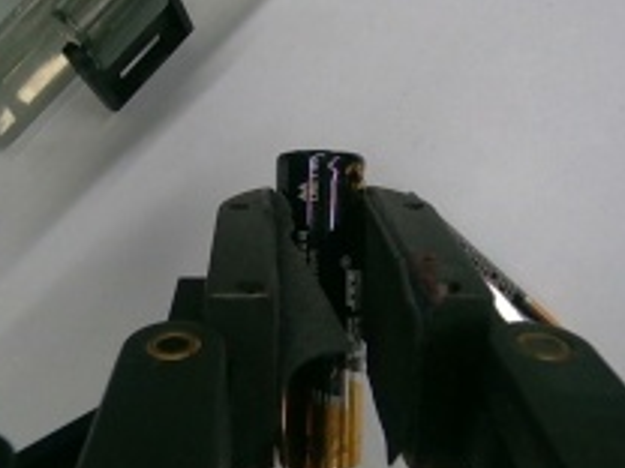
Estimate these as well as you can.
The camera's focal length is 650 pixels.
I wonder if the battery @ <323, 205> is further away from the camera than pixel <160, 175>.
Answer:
no
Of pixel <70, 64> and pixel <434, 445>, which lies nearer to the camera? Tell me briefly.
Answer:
Weighing pixel <70, 64> against pixel <434, 445> for camera distance, the nearer is pixel <434, 445>.
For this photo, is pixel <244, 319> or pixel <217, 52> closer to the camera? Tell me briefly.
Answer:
Checking pixel <244, 319> against pixel <217, 52>, the one with less depth is pixel <244, 319>.
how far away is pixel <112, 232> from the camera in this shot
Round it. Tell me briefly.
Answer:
Pixel <112, 232> lies at roughly 14cm from the camera.
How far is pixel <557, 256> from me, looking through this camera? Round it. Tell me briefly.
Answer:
The camera is separated from pixel <557, 256> by 16cm.
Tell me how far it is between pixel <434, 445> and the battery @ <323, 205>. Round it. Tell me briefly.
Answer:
Going straight from pixel <434, 445> to the battery @ <323, 205> covers 4cm.
